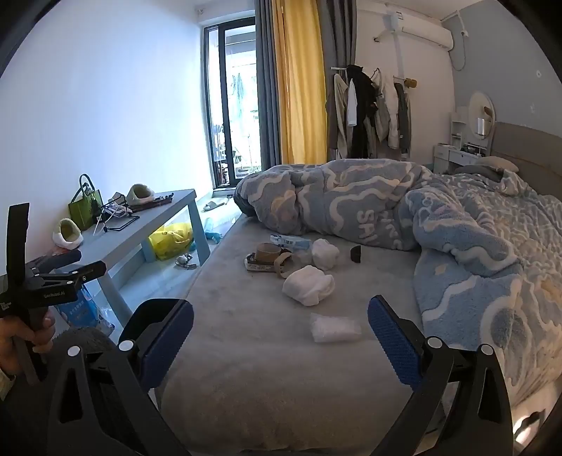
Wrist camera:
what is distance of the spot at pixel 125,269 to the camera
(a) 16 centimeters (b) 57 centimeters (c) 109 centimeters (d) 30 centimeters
(c)

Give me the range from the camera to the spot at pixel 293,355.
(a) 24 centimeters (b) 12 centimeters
(a)

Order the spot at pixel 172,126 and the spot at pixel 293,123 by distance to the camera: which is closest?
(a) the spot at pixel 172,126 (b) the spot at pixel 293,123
(a)

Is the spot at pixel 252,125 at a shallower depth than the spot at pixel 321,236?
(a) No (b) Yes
(a)

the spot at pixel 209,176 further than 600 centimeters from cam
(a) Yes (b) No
(b)

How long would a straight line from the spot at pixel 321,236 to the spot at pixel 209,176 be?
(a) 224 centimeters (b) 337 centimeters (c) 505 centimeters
(a)

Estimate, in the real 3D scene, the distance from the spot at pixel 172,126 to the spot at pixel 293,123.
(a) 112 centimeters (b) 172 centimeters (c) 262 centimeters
(a)

